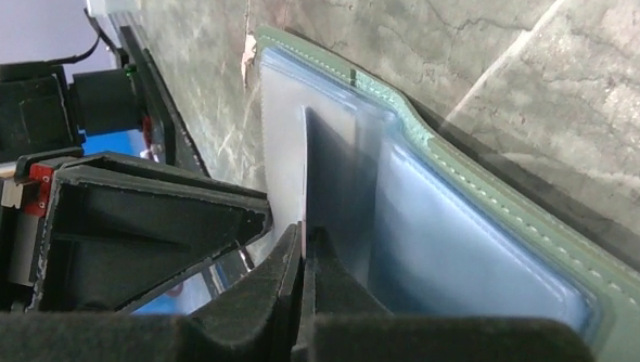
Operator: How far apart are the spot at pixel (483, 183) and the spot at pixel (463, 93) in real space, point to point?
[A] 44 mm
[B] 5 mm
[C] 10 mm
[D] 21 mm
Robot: [D]
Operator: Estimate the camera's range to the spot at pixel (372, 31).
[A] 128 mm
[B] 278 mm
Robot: [A]
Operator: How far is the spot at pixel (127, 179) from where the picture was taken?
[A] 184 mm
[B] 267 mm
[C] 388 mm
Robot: [A]
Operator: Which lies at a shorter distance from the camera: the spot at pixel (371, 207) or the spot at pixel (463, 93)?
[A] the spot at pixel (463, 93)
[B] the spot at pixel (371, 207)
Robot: [A]
